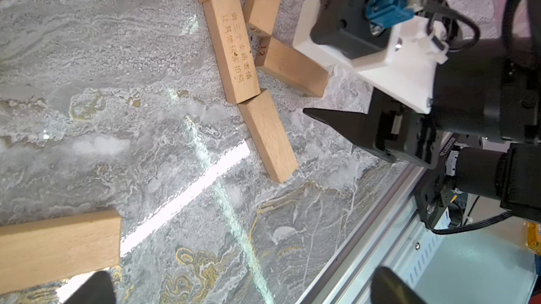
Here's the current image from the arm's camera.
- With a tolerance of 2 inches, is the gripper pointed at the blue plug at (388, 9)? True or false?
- False.
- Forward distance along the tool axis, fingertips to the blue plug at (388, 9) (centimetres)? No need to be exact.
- 8 centimetres in the pointing direction.
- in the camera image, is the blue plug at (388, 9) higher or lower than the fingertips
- The blue plug at (388, 9) is higher in the camera image.
